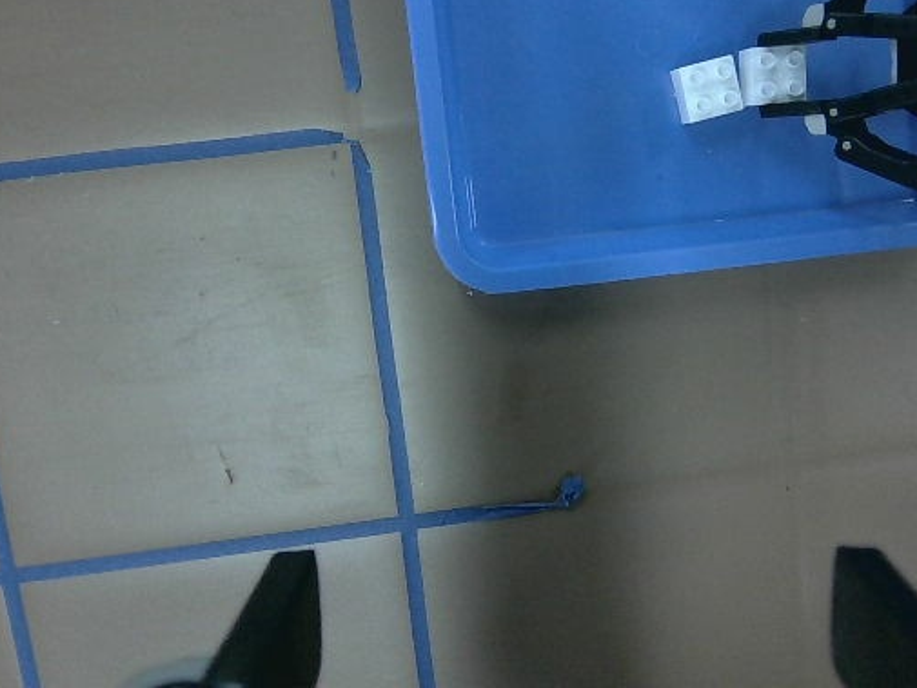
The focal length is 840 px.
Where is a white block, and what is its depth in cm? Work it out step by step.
Location: (705, 88)
Opposite edges: (675, 97), (737, 82)
Apparent size = √((737 - 675)² + (97 - 82)²) = 64 px
Real size ≈ 3.6 cm
Depth = focal length × real size / apparent size = 840 × 3.6 / 64 = 47.2 cm
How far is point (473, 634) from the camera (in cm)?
53.3
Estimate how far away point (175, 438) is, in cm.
50.3
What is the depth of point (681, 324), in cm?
51.9
